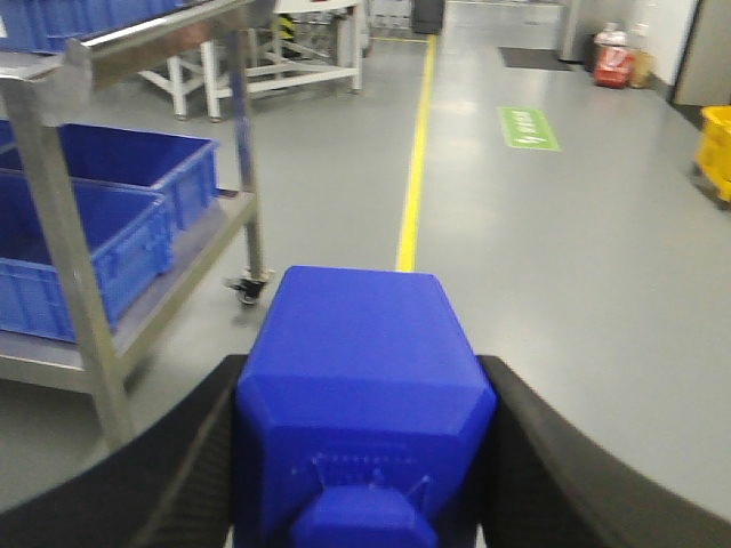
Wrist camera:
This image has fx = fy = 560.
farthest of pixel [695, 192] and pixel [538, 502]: pixel [695, 192]
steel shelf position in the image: [58, 227]
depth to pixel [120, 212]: 4.1 ft
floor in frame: yes
